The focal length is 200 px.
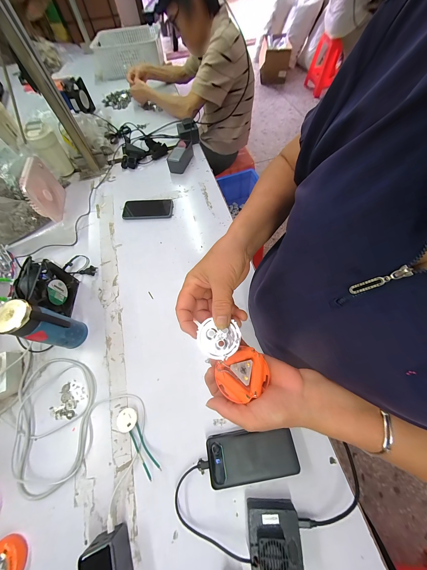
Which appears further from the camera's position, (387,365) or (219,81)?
(219,81)

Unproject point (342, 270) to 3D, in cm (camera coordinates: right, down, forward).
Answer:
(13.1, -1.5, 20.1)

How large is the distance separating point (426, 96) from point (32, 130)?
0.958 metres

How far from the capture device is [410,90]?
147mm

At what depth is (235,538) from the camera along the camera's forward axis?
32.3 cm

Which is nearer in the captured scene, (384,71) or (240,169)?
(384,71)

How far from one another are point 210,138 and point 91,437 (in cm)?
127.9

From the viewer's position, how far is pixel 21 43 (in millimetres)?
459

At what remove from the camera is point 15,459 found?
0.390 m

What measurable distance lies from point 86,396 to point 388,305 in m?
0.553

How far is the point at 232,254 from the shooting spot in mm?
231

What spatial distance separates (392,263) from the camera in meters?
0.169

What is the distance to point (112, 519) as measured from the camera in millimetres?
338

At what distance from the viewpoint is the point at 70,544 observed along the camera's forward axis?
13.28 inches

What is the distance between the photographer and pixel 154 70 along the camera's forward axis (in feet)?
3.142

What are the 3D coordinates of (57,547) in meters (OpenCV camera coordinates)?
(-0.265, 0.447, 0.338)

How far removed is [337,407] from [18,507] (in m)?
0.584

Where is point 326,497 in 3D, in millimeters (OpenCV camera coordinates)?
(196, 367, 344)

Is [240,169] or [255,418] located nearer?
[255,418]

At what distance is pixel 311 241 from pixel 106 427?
0.510 meters

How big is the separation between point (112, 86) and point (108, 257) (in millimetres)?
1226

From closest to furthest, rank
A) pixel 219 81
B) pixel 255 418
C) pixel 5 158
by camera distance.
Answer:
1. pixel 255 418
2. pixel 5 158
3. pixel 219 81

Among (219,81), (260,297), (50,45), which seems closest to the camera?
(260,297)
